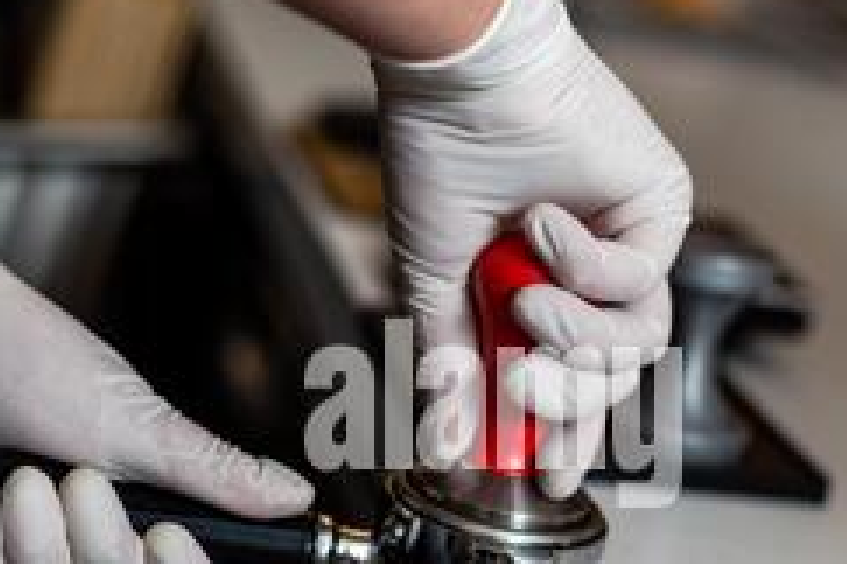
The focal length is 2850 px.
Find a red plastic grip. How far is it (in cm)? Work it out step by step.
Position in the image: (505, 348)
Endpoints: (502, 236), (505, 474)
Size in the image = sqrt((505 - 502)**2 + (474 - 236)**2) = 238 px
Real size ~ 7.4 cm
Depth = focal length * real size / size in the image = 2850 * 7.4 / 238 = 88.6 cm
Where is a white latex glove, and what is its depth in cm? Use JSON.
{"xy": [565, 208], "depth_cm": 92.4}
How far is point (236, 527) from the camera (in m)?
0.869
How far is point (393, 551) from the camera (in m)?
0.873
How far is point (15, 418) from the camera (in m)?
0.941
